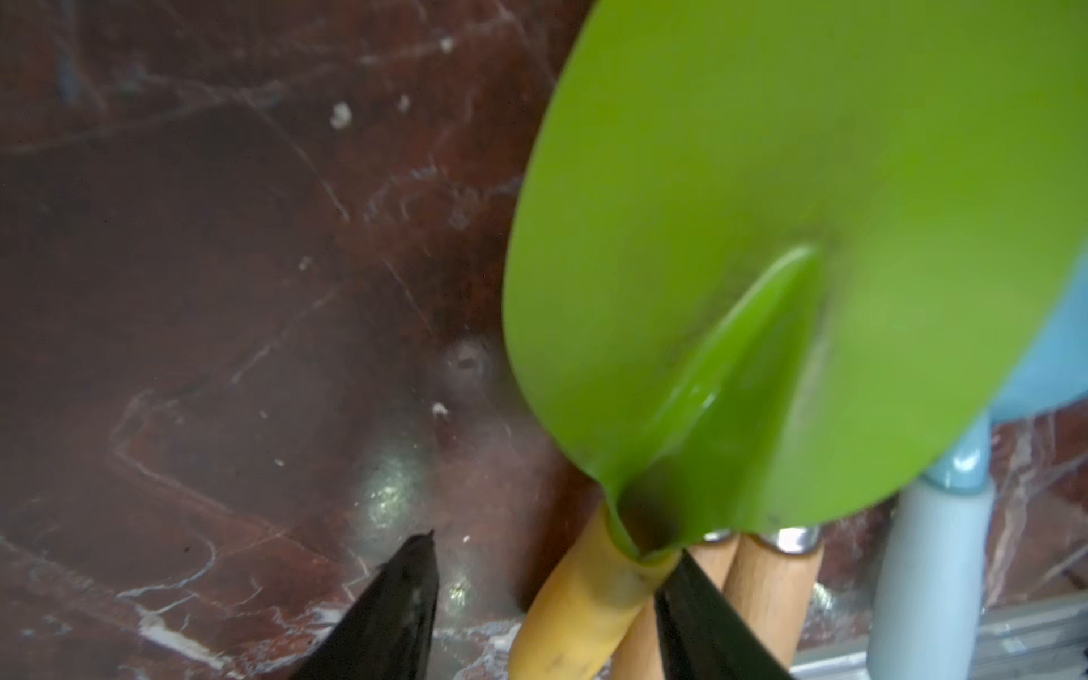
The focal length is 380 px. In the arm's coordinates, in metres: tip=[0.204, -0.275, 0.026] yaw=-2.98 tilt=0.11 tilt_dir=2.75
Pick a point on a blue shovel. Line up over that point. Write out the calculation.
Blue shovel: pixel (924, 578)
Going straight down, the gripper lands at: (536, 492)
Error right in the image ≈ 0.119 m
Error up in the image ≈ -0.029 m
Image right, in the arm's axes = (cos(yaw), sin(yaw)) = (cos(-2.98), sin(-2.98)) = (-0.987, -0.161)
Image up, in the arm's axes = (-sin(yaw), cos(yaw)) = (0.161, -0.987)
Move = error right × image right + error up × image up = 0.119 × (-0.987, -0.161) + (-0.029) × (0.161, -0.987) = (-0.122, 0.009) m
Goal = tip + move = (0.204, -0.275) + (-0.122, 0.009) = (0.082, -0.266) m
Distance to move = √((-0.122)² + 0.009²) = 0.122 m
Lined up to begin with (within 0.02 m)? 0.122 ≥ 0.02, so no
